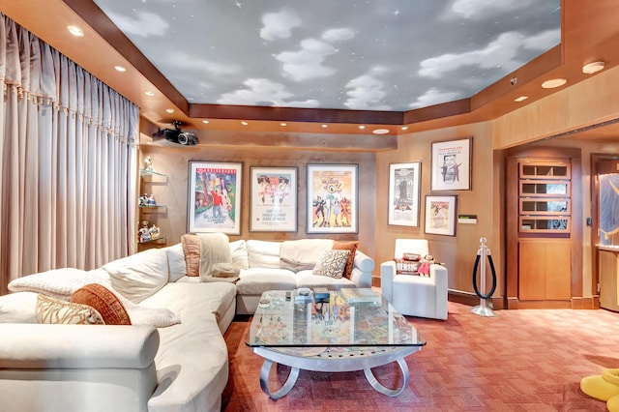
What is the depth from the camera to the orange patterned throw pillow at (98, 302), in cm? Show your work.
Opposite edges: (77, 289), (131, 324)
Actual size across the view: about 36.8 cm
Size in the image = sqrt((131 - 77)^2 + (324 - 289)^2) = 64 px
Focal length: about 300 px
Depth = focal length * actual size / size in the image = 300 * 36.8 / 64 = 172.5 cm
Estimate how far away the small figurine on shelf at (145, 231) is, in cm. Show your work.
Opposite edges: (143, 220), (145, 241)
Actual size across the view: about 32.0 cm
Size in the image = sqrt((145 - 143)^2 + (241 - 220)^2) = 21 px
Depth = focal length * actual size / size in the image = 300 * 32.0 / 21 = 457.1 cm
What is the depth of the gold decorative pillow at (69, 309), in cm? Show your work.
Opposite edges: (35, 316), (102, 318)
Actual size across the view: about 35.2 cm
Size in the image = sqrt((102 - 35)^2 + (318 - 316)^2) = 67 px
Depth = focal length * actual size / size in the image = 300 * 35.2 / 67 = 157.6 cm
